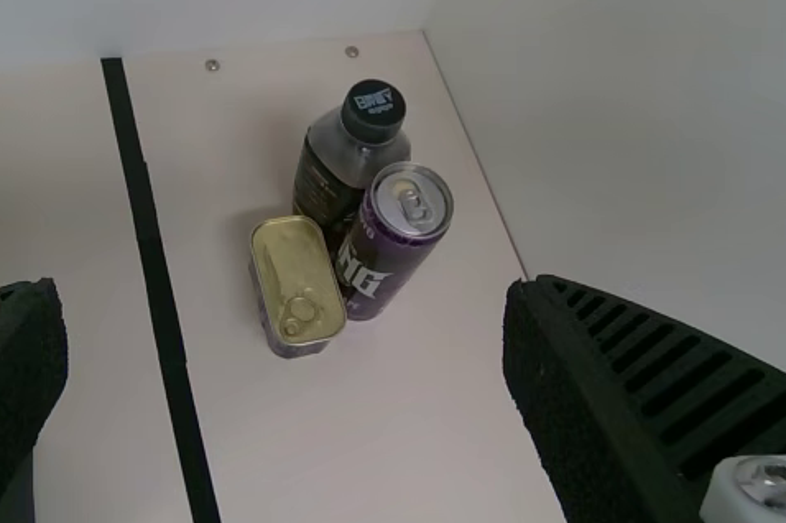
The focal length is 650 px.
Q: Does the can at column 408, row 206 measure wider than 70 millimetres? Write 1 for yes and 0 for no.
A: 0
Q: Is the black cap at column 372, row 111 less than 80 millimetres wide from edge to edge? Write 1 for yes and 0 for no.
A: 1
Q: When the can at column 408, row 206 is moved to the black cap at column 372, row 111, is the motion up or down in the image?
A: up
